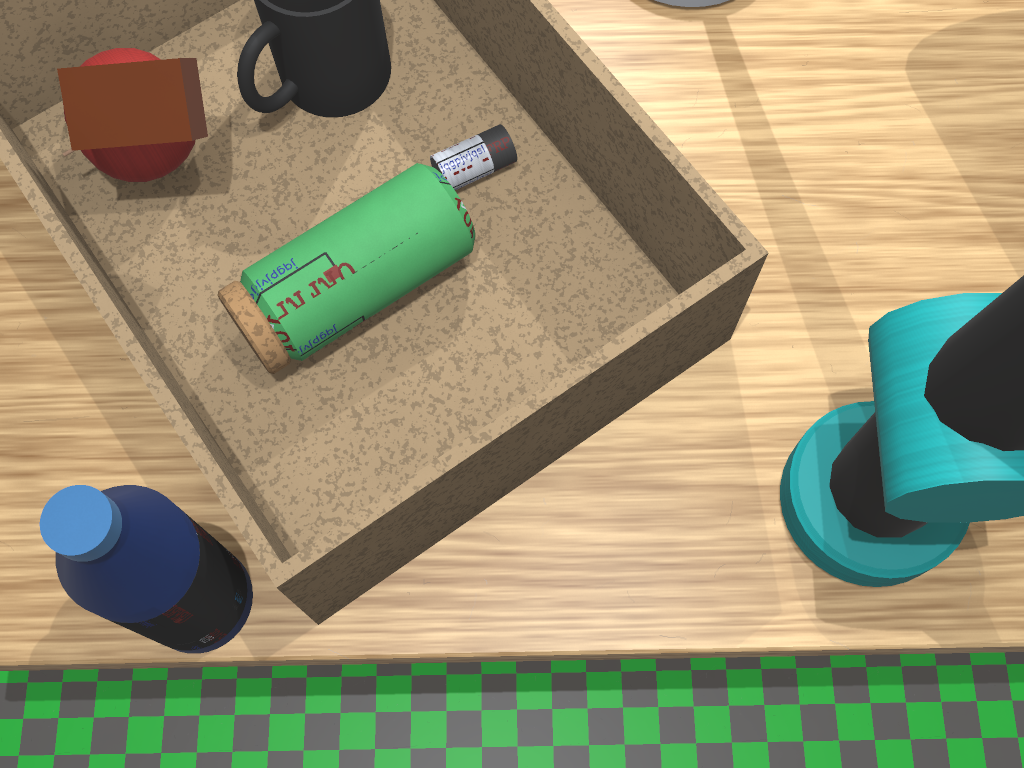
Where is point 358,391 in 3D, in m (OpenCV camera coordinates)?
(-0.093, 0.005, 0.711)

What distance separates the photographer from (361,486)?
0.691 m

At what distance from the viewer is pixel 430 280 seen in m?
0.736

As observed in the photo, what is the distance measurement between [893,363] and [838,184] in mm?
266

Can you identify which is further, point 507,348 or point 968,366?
point 507,348

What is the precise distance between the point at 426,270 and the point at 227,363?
13.6cm

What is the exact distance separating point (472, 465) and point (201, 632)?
170mm

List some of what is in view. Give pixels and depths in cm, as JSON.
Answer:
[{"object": "mug", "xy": [319, 55], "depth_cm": 71.3}, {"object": "block", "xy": [133, 103], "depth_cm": 65.6}]

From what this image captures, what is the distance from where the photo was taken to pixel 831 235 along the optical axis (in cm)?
74.7

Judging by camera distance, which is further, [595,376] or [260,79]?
[260,79]

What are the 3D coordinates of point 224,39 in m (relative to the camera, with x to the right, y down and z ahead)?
(-0.195, -0.234, 0.798)

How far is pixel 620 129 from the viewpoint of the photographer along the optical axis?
661mm

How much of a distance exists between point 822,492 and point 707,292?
0.457ft

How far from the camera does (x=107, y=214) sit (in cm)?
75.4

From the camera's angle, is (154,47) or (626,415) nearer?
(626,415)

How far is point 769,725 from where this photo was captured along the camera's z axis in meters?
1.376

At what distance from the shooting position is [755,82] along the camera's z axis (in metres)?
0.786

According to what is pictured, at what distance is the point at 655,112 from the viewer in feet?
2.556
